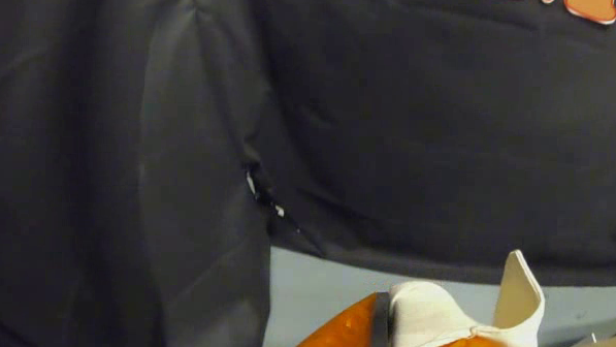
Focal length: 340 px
What's the range from the camera to point column 455, row 184?
The depth is 839 mm.
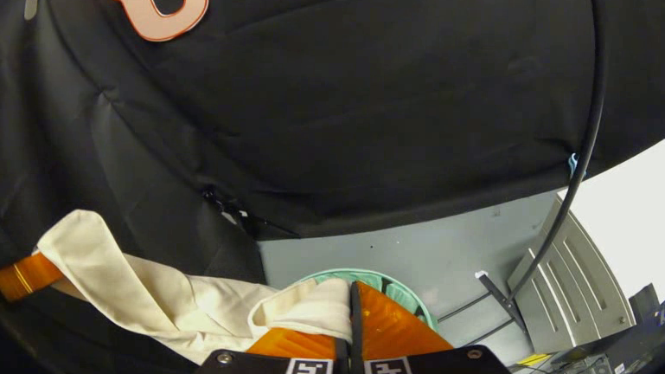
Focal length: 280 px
What's the range from the camera to point column 189, row 159?
The depth is 852 mm.
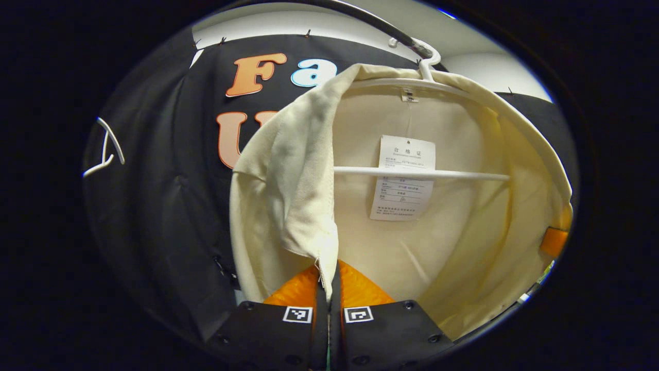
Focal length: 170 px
What's the range from the camera to point column 276, row 78?
The depth is 592 mm.
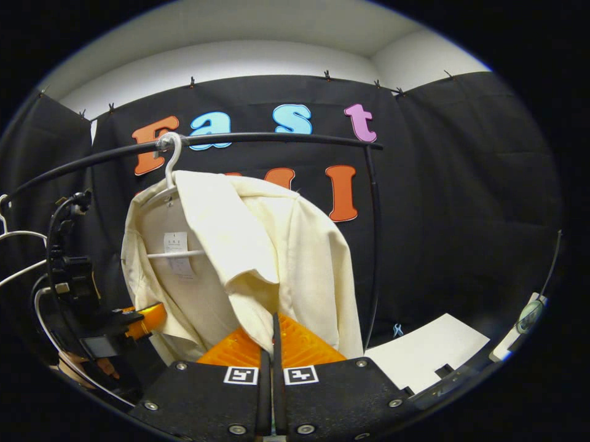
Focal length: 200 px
What's the range from the camera to point column 394, row 283?
The depth is 1058 mm.
